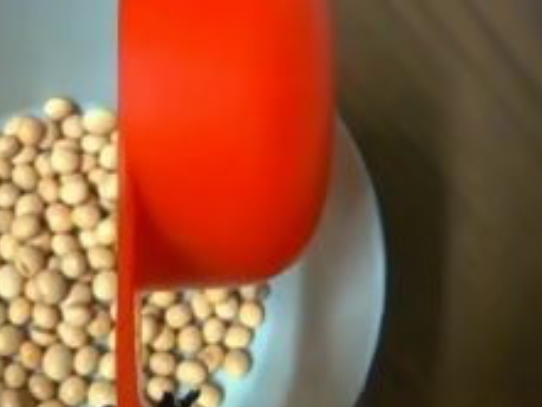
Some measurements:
From this vantage point, how far off is point (410, 317) in centimeters? No need to be exact. Tell me briefly.
About 26 cm.
Along the viewing direction, how far away is the red scoop located at (221, 96) in centimeters? No need to be exact. Tell me briefly.
Roughly 10 cm from the viewpoint.
what is distance between point (467, 96) and point (153, 327)
I need it in centimeters. No need to be exact. Tell me briefly.
Around 15 cm, point to point.
Not the pixel distance, the real one: how far is the red scoop located at (221, 96) from point (283, 310) in centimeters? No need to be exact. Tell me briefly.
The distance is about 10 cm.
How far from the camera would you say point (467, 96) is in centimeters? No need to be exact. Tell me briefly.
Roughly 29 cm.
Tell me the distance from the viewpoint to point (386, 351). I need it in centimeters. No need to be exact. Tell me briefly.
The depth is 25 cm.
is point (535, 322) more distant from the lens than point (305, 302)
yes
